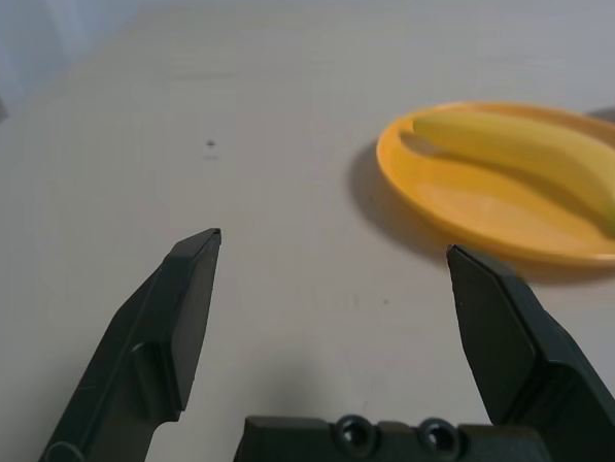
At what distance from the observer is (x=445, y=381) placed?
166 millimetres

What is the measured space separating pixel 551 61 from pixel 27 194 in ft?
1.65

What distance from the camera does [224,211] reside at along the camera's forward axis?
0.27m

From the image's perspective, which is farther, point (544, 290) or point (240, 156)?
point (240, 156)

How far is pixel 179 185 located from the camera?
0.29 m

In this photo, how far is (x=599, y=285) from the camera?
20.1cm

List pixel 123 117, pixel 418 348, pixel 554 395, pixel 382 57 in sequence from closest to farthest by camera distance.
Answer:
1. pixel 554 395
2. pixel 418 348
3. pixel 123 117
4. pixel 382 57

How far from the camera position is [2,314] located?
0.21m

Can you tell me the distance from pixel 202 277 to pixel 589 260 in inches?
7.33

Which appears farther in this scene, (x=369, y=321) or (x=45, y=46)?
(x=45, y=46)

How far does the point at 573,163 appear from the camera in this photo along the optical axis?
25.1 centimetres

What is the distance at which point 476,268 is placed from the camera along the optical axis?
4.27 inches

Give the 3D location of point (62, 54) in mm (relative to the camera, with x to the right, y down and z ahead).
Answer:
(-384, -277, 625)

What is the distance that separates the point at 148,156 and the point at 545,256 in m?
0.29

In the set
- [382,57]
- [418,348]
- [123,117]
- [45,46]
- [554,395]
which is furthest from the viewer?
[45,46]

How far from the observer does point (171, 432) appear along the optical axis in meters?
0.16

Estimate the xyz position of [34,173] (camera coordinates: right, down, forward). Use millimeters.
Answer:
(-215, -45, 314)

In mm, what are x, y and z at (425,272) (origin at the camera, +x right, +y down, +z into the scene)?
(62, 22, 213)

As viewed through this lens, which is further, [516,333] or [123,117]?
[123,117]

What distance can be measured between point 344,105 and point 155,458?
1.053 ft

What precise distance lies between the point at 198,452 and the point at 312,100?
0.33 meters

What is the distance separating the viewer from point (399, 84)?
412mm

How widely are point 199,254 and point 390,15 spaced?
61.9 centimetres
